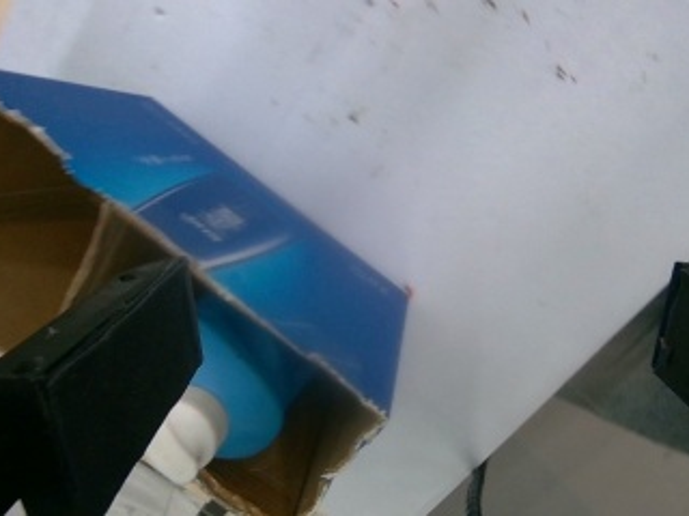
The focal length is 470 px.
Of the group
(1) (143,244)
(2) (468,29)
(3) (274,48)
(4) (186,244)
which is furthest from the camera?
(3) (274,48)

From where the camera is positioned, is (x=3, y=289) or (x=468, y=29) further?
(x=468, y=29)

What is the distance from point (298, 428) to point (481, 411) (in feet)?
0.537

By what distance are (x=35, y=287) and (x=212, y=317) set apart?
0.122 meters

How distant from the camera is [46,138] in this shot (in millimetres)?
216

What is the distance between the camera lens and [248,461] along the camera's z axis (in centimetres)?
26.3

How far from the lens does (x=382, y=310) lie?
302 mm

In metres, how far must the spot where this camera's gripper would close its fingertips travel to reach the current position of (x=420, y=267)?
0.247

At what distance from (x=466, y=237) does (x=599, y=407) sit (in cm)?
37.3

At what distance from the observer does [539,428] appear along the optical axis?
1.066 m

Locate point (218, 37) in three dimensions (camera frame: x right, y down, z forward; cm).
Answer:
(-8.8, -15.6, 33.7)

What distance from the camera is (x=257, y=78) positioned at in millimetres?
340

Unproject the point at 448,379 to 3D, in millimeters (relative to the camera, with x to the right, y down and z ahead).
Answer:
(86, 99, 377)

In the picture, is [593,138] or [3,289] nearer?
[3,289]

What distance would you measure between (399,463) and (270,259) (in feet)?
0.810

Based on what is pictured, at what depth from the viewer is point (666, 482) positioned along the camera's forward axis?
1056mm

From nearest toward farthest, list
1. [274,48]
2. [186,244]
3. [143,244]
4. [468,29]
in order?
[186,244] < [143,244] < [468,29] < [274,48]

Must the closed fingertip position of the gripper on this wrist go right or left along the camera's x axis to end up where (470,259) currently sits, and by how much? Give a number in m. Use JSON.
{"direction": "right", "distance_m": 0.077}

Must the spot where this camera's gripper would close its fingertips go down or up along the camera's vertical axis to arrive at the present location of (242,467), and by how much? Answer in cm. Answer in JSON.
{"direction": "down", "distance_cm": 10.6}

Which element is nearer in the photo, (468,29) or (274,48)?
(468,29)

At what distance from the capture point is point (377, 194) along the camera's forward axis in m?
0.347

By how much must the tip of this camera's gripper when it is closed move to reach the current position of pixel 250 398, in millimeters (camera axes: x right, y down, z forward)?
(-62, 59, 112)

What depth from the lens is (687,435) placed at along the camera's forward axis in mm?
499

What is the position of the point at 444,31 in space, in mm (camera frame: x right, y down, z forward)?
(68, -154, 311)

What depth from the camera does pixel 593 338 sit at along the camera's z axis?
34.9 centimetres

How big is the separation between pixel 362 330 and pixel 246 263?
0.073m

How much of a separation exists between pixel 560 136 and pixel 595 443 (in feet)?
3.311
